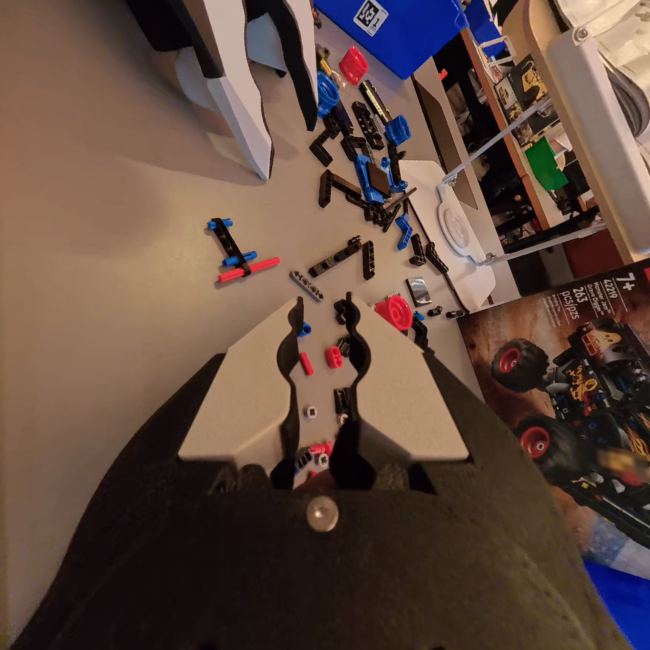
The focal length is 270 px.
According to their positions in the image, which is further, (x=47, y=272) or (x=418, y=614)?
(x=47, y=272)

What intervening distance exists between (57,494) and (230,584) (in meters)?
0.102

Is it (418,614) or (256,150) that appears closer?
(418,614)

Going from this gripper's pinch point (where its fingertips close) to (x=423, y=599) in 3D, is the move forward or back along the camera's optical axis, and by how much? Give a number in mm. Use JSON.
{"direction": "back", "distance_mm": 112}

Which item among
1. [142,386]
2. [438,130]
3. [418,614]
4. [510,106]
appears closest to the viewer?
[418,614]

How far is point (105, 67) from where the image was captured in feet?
0.503

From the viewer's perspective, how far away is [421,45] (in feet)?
1.348

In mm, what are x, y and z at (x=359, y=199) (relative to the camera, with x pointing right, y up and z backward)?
(34, 124, -270)

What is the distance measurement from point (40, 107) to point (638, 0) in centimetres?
45.1

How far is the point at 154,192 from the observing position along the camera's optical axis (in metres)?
0.152

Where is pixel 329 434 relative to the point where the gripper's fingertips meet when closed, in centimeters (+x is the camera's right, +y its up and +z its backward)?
(0.2, -8.6, -2.5)

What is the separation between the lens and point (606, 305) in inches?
9.10

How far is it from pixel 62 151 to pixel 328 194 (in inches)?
6.73

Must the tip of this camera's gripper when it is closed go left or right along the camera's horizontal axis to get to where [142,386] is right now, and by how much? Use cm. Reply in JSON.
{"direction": "left", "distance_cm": 8.3}

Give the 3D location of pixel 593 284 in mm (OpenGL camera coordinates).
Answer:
(232, 35, -236)

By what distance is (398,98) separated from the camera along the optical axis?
0.428 m

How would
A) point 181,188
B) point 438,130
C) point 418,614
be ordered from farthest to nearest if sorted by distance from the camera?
point 438,130
point 181,188
point 418,614

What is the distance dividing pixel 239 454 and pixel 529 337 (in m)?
0.313

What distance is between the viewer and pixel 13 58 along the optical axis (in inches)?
5.02

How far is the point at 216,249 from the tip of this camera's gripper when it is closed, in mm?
74

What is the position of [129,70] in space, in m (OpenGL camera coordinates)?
(-0.116, 0.151, -0.162)

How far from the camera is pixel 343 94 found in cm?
31.3

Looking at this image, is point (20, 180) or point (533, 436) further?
point (533, 436)

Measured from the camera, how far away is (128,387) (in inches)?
4.72

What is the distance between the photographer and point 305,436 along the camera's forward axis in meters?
0.166

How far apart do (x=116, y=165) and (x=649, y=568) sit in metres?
0.488

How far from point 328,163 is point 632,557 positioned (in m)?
0.441
